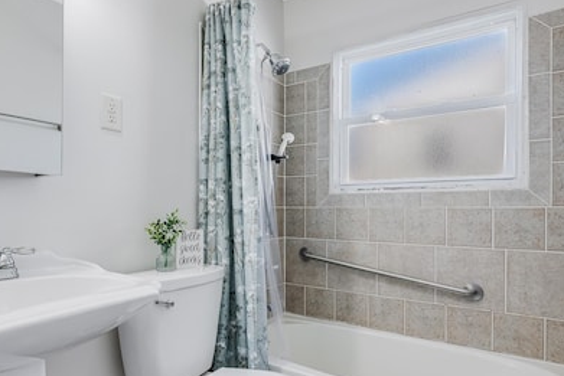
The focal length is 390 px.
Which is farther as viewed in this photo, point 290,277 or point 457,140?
point 290,277

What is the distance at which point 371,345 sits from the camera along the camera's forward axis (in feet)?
6.96

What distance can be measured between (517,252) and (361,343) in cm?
90

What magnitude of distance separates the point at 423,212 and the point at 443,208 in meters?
0.10

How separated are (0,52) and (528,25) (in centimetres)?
213

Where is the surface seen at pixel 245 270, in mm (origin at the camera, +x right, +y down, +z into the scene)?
(-159, 355, 1658)

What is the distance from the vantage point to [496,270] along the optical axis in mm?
1903

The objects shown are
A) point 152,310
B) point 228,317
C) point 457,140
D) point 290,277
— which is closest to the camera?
point 152,310

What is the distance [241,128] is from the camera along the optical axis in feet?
5.71

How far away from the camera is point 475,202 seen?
198 centimetres

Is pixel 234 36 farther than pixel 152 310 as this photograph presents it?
Yes

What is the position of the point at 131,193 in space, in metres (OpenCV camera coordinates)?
(-0.60, 0.03, 1.53)

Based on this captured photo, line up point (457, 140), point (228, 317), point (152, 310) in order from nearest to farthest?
point (152, 310), point (228, 317), point (457, 140)

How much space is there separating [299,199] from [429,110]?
0.89 meters

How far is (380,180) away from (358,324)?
32.7 inches

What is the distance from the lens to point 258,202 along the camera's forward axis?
1715mm

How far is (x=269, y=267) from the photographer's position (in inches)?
69.5

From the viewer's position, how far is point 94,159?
4.61ft

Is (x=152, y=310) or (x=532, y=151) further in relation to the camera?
(x=532, y=151)

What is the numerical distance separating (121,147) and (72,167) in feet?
0.72

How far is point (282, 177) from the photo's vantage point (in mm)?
2562

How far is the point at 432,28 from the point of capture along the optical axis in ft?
7.03

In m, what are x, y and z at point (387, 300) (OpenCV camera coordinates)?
(0.57, 0.62, 2.16)
